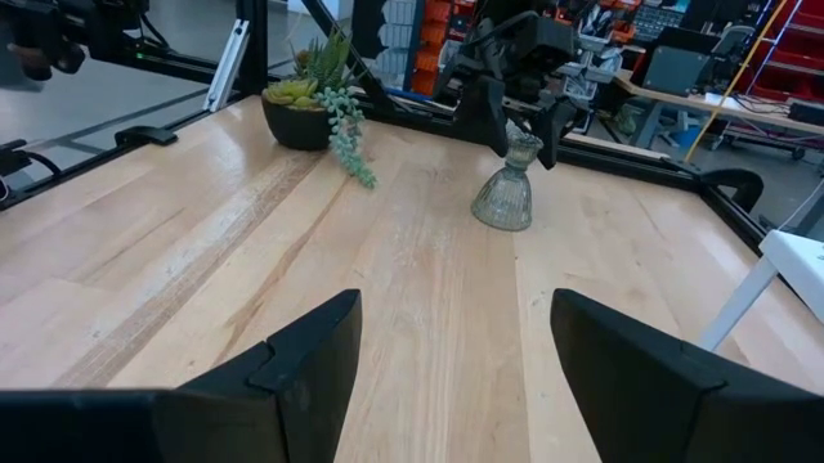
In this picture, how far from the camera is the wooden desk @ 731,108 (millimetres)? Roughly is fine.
1943
